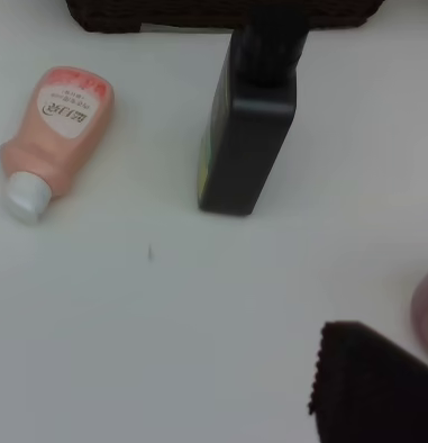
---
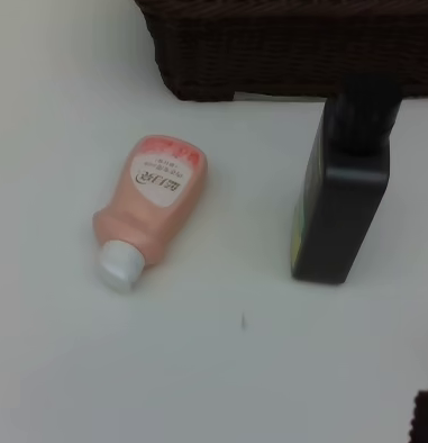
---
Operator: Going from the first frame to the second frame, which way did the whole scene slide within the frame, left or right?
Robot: Right
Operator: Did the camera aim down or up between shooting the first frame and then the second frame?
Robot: Up
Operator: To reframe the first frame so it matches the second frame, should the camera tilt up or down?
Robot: Up
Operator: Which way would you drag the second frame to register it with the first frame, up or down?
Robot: Up
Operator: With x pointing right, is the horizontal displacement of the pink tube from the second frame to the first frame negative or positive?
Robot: Negative
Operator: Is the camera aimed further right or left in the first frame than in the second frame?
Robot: Right
